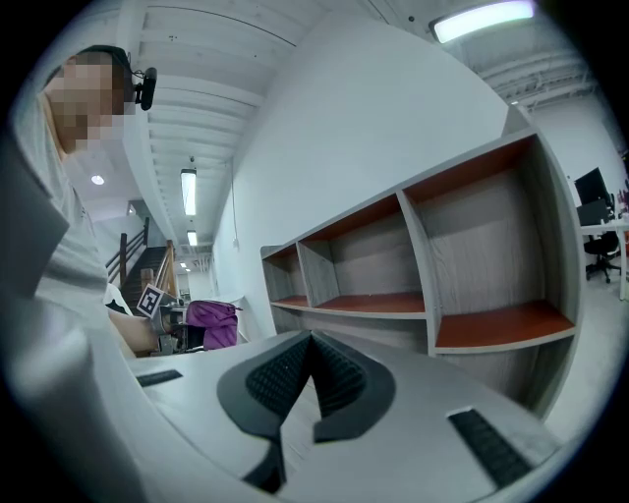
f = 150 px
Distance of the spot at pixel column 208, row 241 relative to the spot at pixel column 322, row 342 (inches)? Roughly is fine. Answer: Just about 175 inches.
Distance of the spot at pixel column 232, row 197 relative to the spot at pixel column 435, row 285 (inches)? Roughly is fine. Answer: Just about 76 inches.
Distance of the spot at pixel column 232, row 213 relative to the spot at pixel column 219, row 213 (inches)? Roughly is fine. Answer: Just about 41 inches.
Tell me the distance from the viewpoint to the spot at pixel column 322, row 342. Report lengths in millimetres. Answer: Maybe 93 millimetres.
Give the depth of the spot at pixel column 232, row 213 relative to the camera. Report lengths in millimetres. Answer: Maybe 1598 millimetres.
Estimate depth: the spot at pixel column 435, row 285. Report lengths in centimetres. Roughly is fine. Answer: Its depth is about 24 centimetres.
